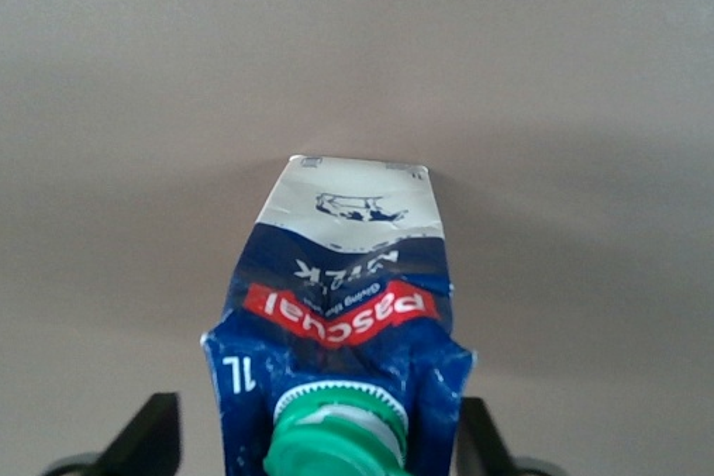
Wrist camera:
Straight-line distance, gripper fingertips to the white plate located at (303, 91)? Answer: not in frame
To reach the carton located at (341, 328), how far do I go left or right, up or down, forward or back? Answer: 0.6 cm to the right; 3.3 cm up; 1.9 cm back
